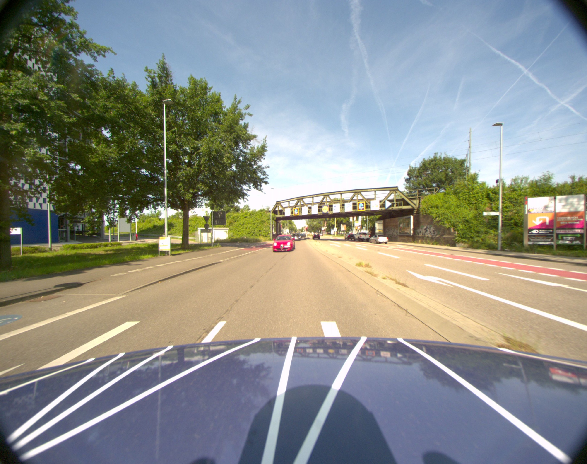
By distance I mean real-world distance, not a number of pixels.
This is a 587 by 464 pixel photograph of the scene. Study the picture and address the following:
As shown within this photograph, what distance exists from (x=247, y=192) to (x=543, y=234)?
24.1 metres

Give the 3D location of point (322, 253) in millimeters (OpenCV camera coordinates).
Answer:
(2009, 1360, 14712)

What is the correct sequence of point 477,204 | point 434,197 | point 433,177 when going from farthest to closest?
point 433,177 → point 434,197 → point 477,204

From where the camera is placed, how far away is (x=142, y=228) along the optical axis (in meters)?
78.3

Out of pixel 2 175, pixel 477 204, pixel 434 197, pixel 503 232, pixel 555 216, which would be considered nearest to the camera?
pixel 2 175

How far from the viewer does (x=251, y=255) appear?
16.3 m

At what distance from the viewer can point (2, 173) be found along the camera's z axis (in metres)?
8.79

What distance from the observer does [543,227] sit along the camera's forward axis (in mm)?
14849

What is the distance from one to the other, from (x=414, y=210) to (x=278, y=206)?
2574 cm

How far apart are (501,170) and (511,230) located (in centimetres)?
623

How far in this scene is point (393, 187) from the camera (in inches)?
1229

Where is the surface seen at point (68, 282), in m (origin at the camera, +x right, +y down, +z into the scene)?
(-7.75, 1.65, 7.06)

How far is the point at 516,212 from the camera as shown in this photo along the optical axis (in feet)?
66.6

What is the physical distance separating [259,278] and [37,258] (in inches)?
674

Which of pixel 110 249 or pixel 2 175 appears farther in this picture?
pixel 110 249

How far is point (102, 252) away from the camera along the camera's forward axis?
18.1 meters

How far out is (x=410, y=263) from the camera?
10740 mm

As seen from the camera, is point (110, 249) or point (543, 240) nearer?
point (543, 240)

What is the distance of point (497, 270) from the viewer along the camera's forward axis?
29.4ft

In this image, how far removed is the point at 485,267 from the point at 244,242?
26944 millimetres

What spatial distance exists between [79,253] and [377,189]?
117 feet

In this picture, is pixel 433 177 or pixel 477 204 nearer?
pixel 477 204

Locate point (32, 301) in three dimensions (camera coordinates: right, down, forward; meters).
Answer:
(-6.74, 1.73, 5.30)
